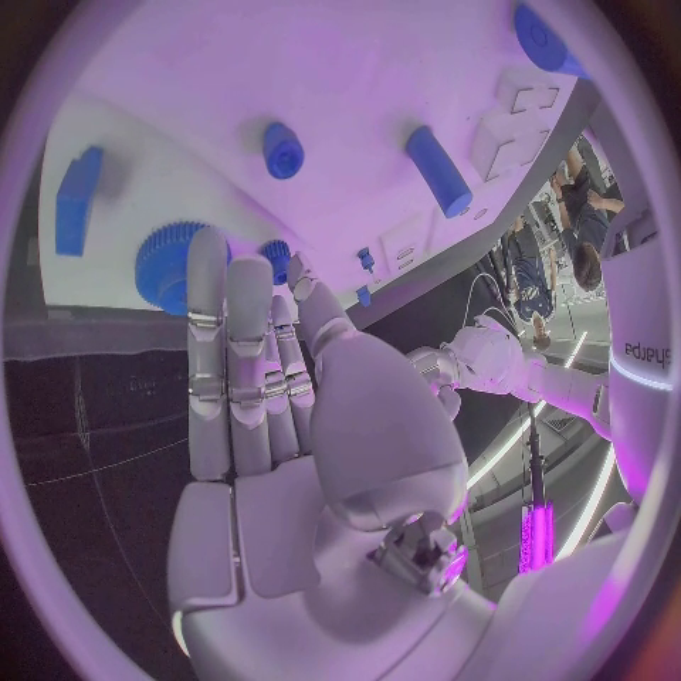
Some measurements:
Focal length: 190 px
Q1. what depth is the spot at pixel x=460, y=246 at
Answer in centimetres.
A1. 31.0 centimetres

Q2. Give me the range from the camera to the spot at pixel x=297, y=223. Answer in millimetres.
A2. 104 millimetres

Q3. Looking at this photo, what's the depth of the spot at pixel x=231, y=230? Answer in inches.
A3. 3.8 inches

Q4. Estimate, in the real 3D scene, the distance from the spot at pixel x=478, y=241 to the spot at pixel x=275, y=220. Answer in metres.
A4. 0.431 metres

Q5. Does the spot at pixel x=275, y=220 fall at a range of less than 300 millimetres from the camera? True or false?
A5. true

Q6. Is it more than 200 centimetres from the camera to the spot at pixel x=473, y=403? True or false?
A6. false

